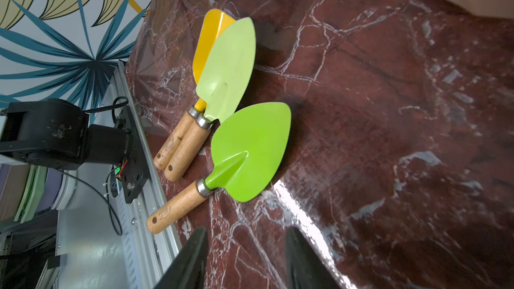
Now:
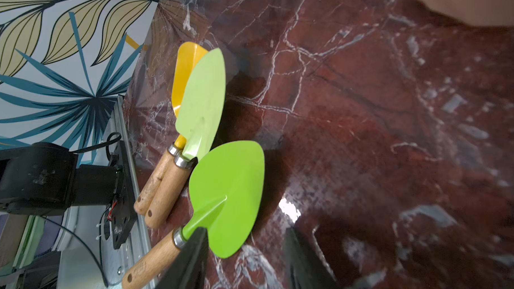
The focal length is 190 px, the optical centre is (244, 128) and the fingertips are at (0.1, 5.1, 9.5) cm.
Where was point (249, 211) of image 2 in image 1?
[270, 163]
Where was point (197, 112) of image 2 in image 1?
[220, 78]
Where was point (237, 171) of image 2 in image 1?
[262, 129]
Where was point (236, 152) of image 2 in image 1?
[263, 112]
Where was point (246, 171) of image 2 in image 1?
[271, 129]
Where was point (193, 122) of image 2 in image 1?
[215, 87]
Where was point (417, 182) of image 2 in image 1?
[416, 135]
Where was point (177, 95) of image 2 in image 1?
[199, 60]
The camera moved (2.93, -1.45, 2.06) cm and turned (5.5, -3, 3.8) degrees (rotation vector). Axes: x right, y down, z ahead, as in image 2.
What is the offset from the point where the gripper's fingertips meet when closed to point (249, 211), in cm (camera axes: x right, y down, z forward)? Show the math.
Match in image 1: (270, 163)
Lens distortion: small
With the camera's turn undone = (270, 163) rotated by (-5.5, 3, -3.8) degrees = (284, 180)
Parallax in x = 284 - 249 = 35 px
Pixels from centre = 284 - 244 = 40 px
Depth = (focal length * move right - pixels from centre * move ahead) / parallax = (190 * 2.93 - 40 * 2.06) / 35 = (556.7 - 82.4) / 35 = 474.3 / 35 = 13.6 cm
Right of the camera ≈ 0.3 cm
Down from the camera ≈ 5.5 cm
From the fingertips = (right, down, depth) - fingertips = (0.3, 5.5, 13.6) - (0.1, 5.1, 9.5) = (0.2, 0.4, 4.1) cm
Would the fingertips close on that exact spot? no
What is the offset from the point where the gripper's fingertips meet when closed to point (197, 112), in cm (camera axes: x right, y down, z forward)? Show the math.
Match in image 1: (220, 78)
Lens distortion: small
With the camera's turn undone = (220, 78) rotated by (-5.5, 3, -3.8) degrees = (228, 99)
Parallax in x = 228 - 197 = 31 px
Pixels from centre = 228 - 244 = -16 px
Depth = (focal length * move right - pixels from centre * move ahead) / parallax = (190 * 2.93 - (-16) * 2.06) / 31 = (556.7 - (-32.96)) / 31 = 589.66 / 31 = 19.0 cm
Right of the camera = (x - centre x) * depth / focal length = (197 - 244) * 19.0 / 190 = -4.7 cm
Down from the camera = (y - centre y) * depth / focal length = (112 - 128) * 19.0 / 190 = -1.6 cm
From the fingertips = (right, down, depth) - fingertips = (-4.7, -1.6, 19.0) - (0.1, 5.1, 9.5) = (-4.8, -6.7, 9.5) cm
Would the fingertips close on that exact spot? no
